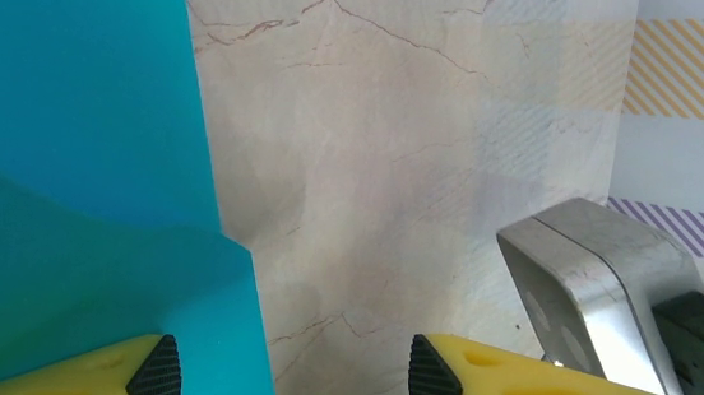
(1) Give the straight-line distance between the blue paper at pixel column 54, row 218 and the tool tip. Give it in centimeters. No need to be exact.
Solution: roughly 5 cm
